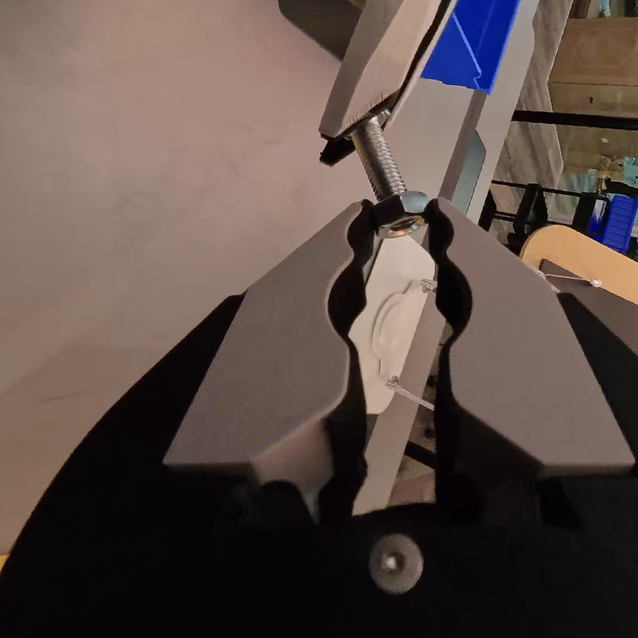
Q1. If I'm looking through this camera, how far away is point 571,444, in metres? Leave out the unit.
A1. 0.064

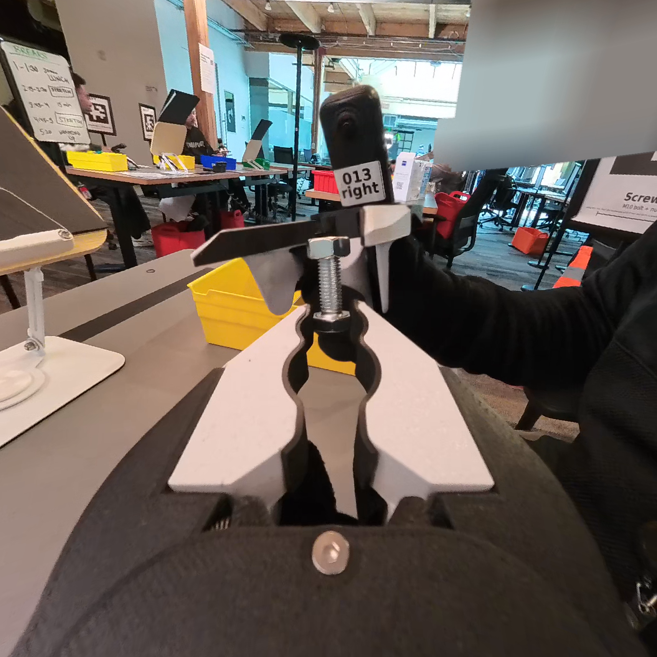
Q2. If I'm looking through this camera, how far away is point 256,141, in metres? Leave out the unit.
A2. 3.409

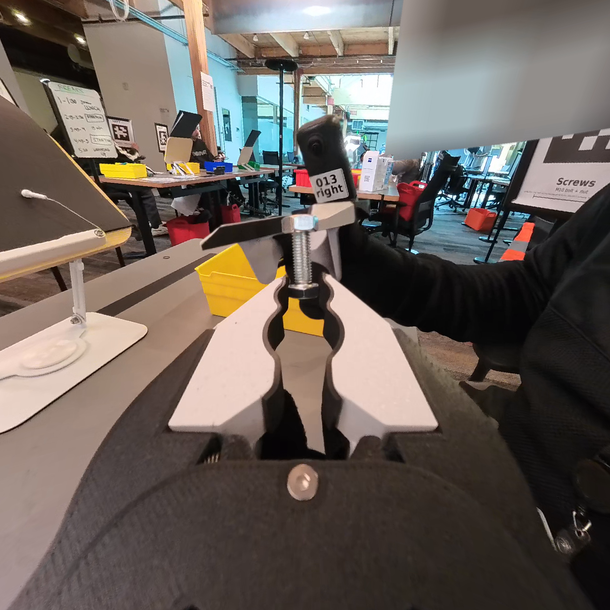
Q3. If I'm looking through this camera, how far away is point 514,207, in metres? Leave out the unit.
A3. 0.551

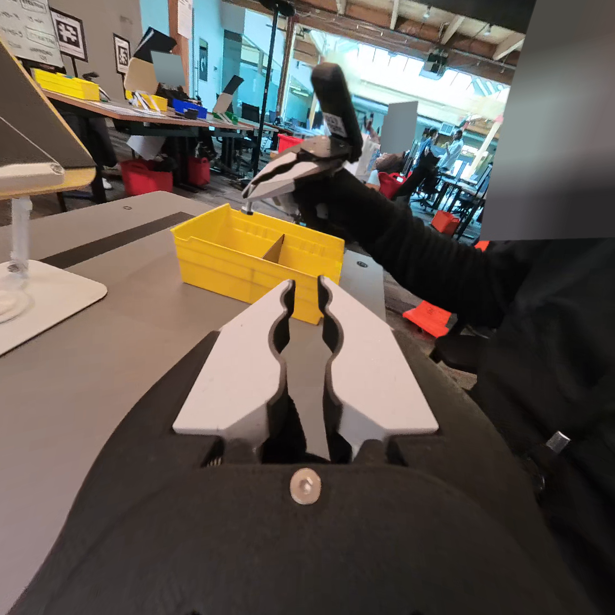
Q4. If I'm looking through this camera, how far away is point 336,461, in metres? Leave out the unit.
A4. 0.291

